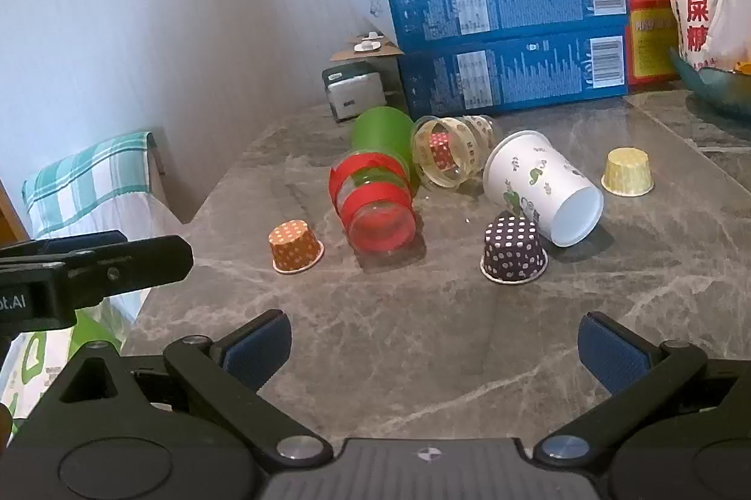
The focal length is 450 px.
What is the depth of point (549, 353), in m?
0.253
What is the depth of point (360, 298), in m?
0.329
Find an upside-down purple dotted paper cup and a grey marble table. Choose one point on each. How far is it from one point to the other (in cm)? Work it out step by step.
Upside-down purple dotted paper cup: pixel (512, 250), depth ≈ 30.3 cm
Grey marble table: pixel (714, 240), depth ≈ 30.2 cm
Difference in the image plane ≈ 16.2 cm
Depth difference = 30.3 − 30.2 = 0.1 cm
Distance = √(difference in the image plane² + depth difference²) = √(16.2² + 0.1²) = 16.2 cm
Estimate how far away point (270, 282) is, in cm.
36.5
